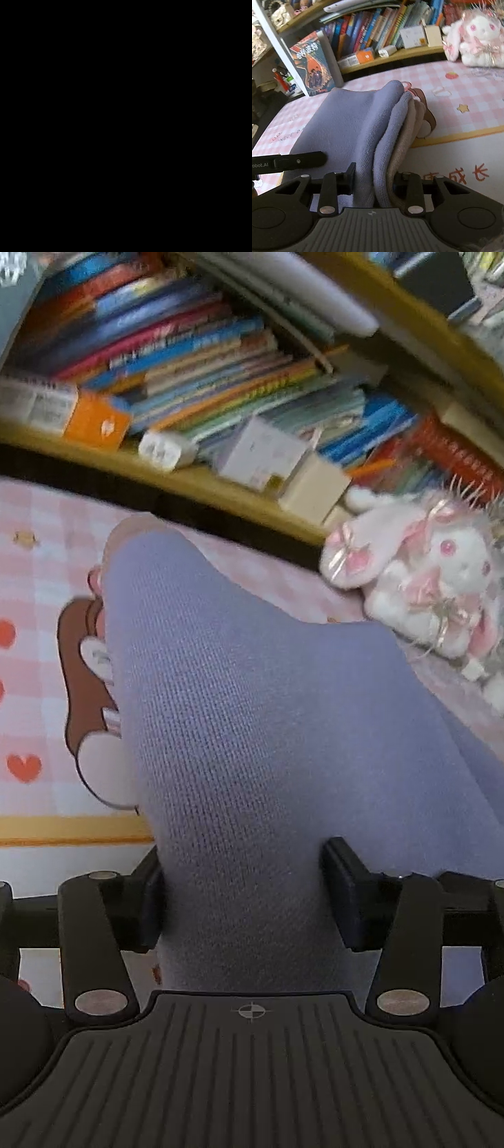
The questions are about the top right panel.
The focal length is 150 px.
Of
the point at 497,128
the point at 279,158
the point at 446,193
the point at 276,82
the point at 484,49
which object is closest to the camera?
the point at 446,193

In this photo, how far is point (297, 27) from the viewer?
50.0 centimetres

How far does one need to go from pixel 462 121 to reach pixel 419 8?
0.43 metres

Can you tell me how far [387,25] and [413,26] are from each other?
9.5 centimetres

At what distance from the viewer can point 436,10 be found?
0.38 meters

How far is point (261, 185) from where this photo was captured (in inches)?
11.63

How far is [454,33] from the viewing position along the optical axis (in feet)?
1.09

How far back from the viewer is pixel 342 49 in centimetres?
53.6

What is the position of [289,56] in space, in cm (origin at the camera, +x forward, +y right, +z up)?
(49.2, -35.9, 29.2)

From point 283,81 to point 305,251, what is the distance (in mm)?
781

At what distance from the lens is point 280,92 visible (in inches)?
26.34

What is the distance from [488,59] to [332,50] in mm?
520

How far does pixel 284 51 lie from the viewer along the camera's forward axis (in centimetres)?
46.4

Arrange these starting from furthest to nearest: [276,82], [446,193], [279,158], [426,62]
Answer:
[276,82], [426,62], [279,158], [446,193]

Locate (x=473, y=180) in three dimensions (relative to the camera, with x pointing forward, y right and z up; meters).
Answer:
(0.164, 0.132, -0.073)

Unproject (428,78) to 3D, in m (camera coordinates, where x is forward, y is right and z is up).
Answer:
(0.376, 0.136, 0.128)

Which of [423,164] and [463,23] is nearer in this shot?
[423,164]

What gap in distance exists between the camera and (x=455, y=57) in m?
0.37

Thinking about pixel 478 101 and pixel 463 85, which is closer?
pixel 478 101

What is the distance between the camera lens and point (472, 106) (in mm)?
256

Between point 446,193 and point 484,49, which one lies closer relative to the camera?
point 446,193

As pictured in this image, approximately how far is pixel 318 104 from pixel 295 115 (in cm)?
11.5

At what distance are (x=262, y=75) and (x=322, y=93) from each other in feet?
1.92
